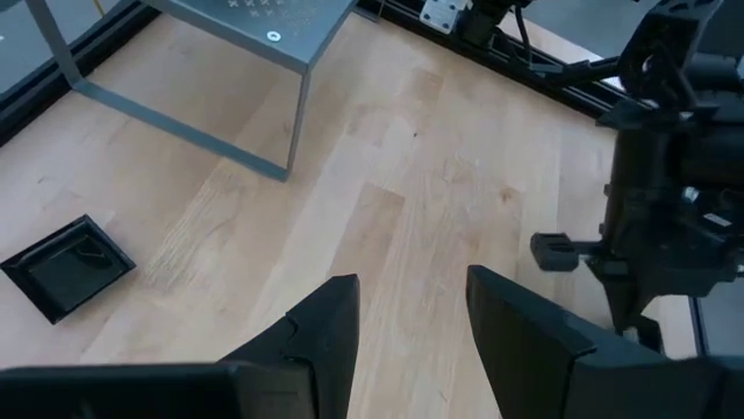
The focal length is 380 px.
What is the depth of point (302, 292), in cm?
33.4
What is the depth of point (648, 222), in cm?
31.1
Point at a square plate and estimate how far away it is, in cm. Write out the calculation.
Location: (68, 265)
Opposite edges: (47, 237), (90, 298)
Apparent size = sqrt((90 - 47)^2 + (298 - 237)^2) = 75 px
Actual size ≈ 5.7 cm
Depth = focal length * actual size / apparent size = 380 * 5.7 / 75 = 28.9 cm
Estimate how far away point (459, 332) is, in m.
0.36
